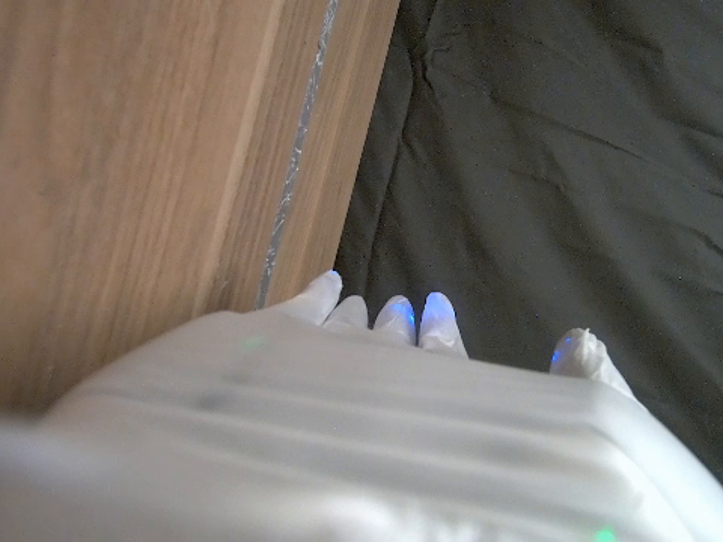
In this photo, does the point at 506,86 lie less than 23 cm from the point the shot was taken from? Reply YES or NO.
NO.

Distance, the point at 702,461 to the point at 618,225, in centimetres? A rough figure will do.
41 cm.

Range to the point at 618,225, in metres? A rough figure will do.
0.50 m.

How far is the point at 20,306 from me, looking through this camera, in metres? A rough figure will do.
0.11 m.

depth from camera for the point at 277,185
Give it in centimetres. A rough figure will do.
26 cm.

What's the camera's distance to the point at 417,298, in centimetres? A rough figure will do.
52 cm.

